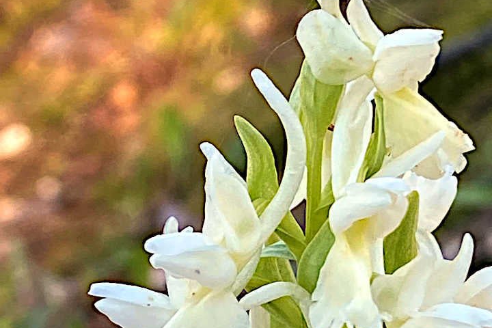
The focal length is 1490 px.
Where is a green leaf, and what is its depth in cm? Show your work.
Position in the image: (315, 130)
Endpoints: (305, 61), (313, 237)
Apparent size = sqrt((313 - 305)^2 + (237 - 61)^2) = 176 px
Actual size ≈ 1.5 cm
Distance = focal length * actual size / apparent size = 1490 * 1.5 / 176 = 12.7 cm
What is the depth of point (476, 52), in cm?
32.1
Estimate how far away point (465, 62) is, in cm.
32.1
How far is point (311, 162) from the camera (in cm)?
12.5
